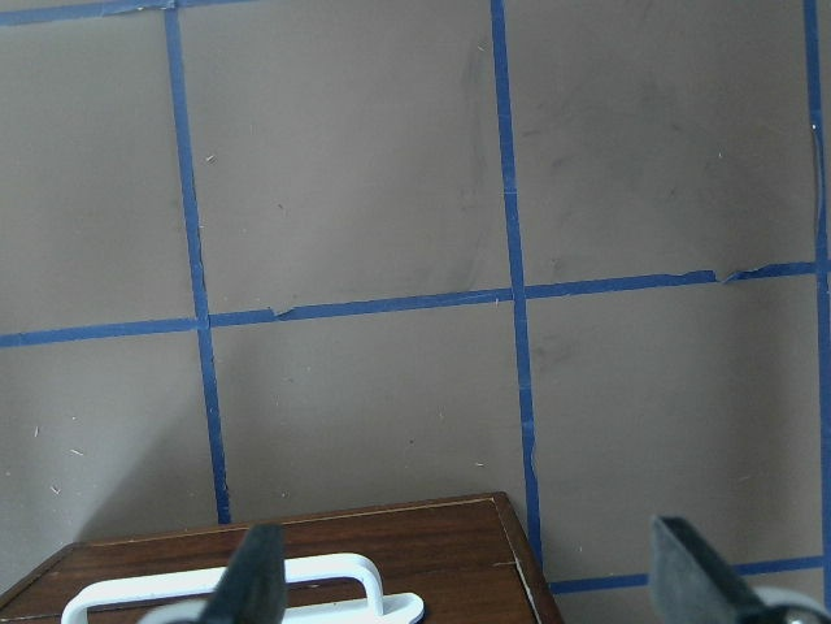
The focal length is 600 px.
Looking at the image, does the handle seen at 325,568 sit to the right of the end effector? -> no
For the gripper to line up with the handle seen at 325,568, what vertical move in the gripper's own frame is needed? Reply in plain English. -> Jog 93 mm down.
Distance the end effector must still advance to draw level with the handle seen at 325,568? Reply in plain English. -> Around 150 mm forward.
